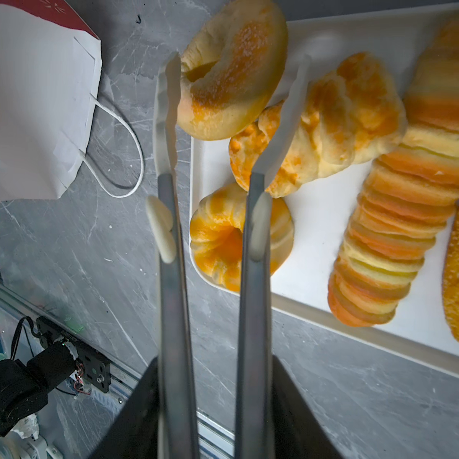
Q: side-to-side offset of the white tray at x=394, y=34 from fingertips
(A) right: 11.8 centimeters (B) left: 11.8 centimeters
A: (A) right: 11.8 centimeters
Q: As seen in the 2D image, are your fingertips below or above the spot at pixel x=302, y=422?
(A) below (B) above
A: (B) above
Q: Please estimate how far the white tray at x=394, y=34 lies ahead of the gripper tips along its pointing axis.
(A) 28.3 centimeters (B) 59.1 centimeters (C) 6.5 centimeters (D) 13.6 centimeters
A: (D) 13.6 centimeters
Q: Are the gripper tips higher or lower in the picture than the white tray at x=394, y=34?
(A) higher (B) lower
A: (B) lower
